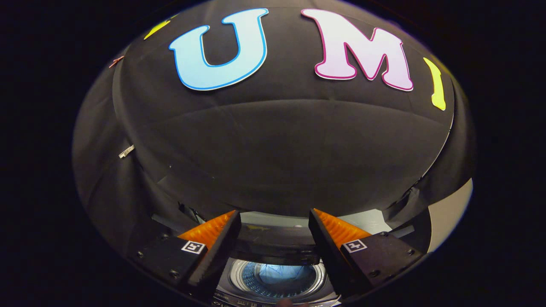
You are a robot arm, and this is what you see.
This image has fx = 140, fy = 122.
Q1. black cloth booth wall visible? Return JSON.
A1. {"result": true}

